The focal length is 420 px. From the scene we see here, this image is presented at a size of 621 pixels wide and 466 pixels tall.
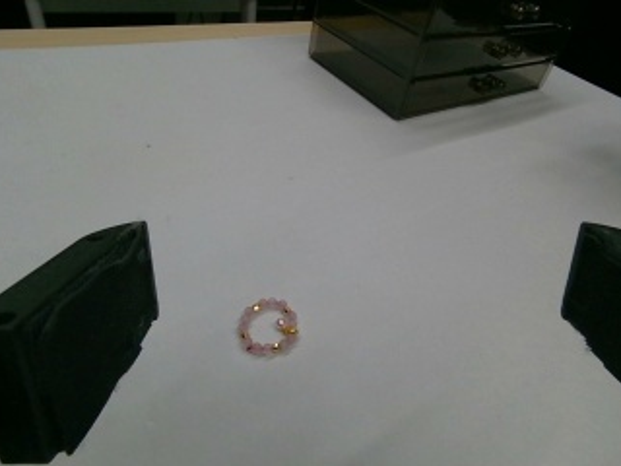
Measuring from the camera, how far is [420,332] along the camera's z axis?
0.642 ft

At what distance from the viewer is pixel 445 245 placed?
24.4 centimetres

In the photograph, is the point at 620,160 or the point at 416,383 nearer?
the point at 416,383

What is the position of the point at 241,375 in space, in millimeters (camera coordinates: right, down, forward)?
(-27, 56, 168)

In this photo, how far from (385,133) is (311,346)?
206 mm

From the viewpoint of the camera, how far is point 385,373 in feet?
0.582

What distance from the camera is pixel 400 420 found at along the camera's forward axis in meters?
0.164

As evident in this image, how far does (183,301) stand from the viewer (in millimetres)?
189

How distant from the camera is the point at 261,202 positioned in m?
0.246

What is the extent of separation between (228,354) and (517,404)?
0.410ft

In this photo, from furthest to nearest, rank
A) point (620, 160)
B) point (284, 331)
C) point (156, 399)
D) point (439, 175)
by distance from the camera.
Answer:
point (620, 160) → point (439, 175) → point (284, 331) → point (156, 399)

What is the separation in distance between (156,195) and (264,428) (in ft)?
0.464

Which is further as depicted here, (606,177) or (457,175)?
(606,177)

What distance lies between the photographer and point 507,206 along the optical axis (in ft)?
0.935

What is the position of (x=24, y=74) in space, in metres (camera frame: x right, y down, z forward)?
(-0.202, -0.112, 0.306)

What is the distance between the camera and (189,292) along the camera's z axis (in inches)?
7.60

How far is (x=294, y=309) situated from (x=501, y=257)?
0.132 metres
